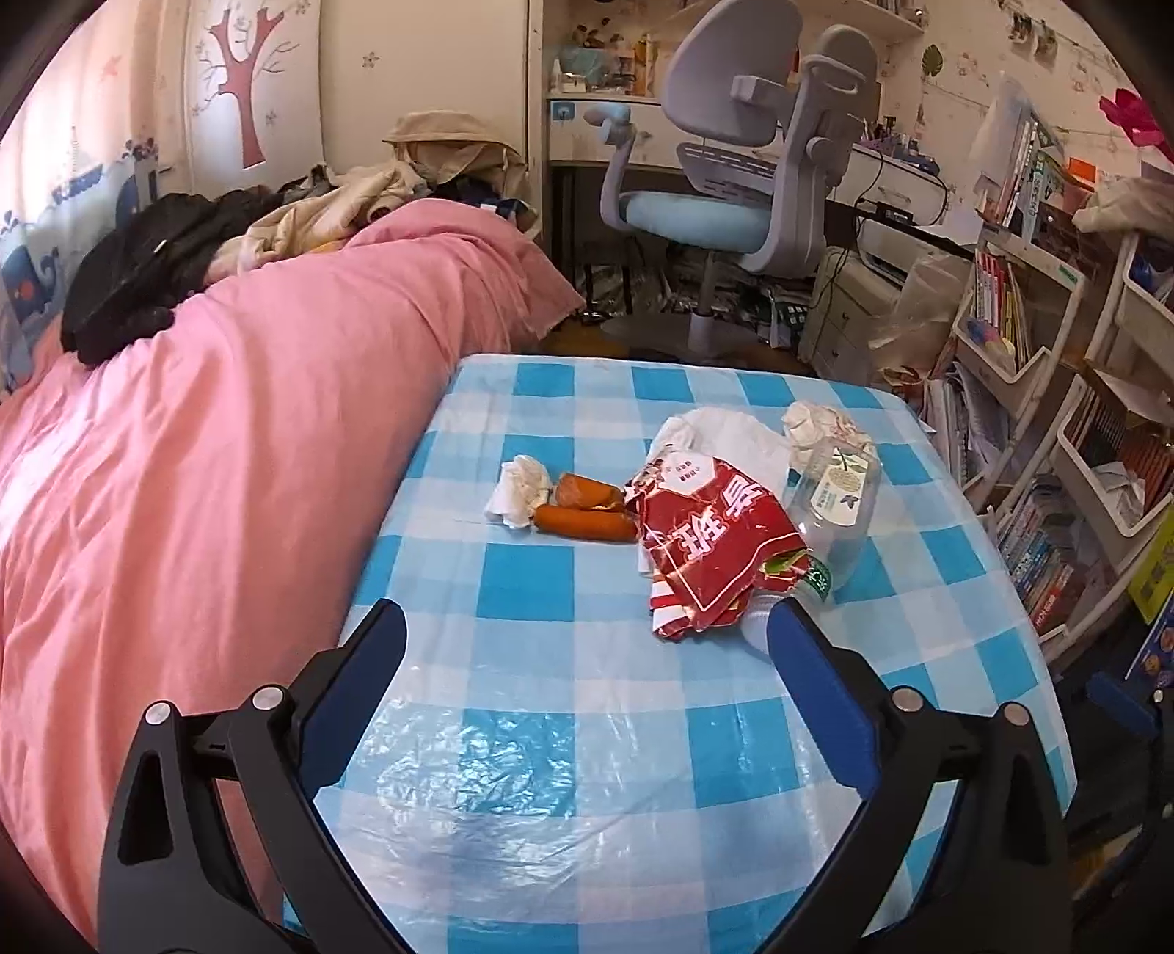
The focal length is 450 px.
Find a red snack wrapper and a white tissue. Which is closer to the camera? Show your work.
Red snack wrapper: at (711, 525), depth ≈ 25.7 cm
White tissue: at (523, 488), depth ≈ 29.9 cm
Compare the depths: 25.7 < 29.9
Closer to the camera: red snack wrapper
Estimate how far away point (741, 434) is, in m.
0.335
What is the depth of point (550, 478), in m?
0.326
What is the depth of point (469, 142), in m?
0.813
